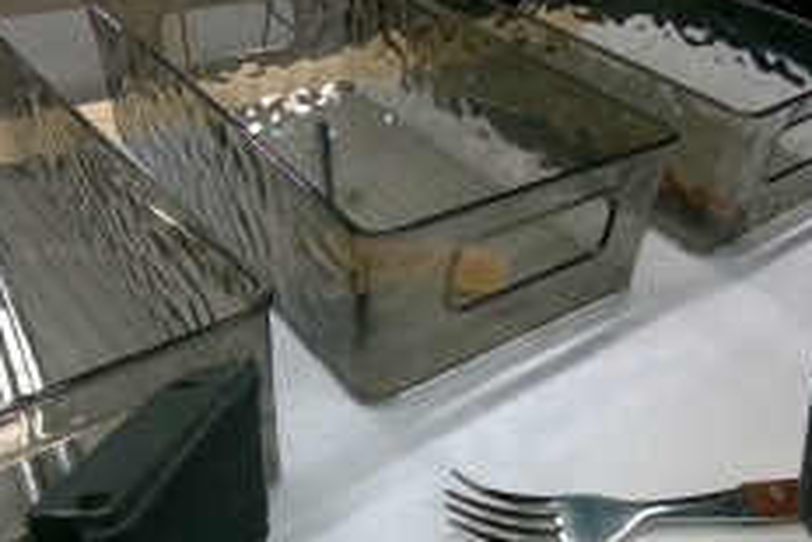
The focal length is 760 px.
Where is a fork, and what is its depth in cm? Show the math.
Pixel: (551, 526)
Opposite edges: (449, 512), (777, 522)
Size in pixels = sqrt((777 - 449)^2 + (522 - 512)^2) = 328 px
Real size: about 11.2 cm
Distance from the camera = focal length * real size / size in pixels = 760 * 11.2 / 328 = 26.0 cm
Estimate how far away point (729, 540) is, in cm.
25.2
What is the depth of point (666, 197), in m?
0.383
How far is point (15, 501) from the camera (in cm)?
23.3
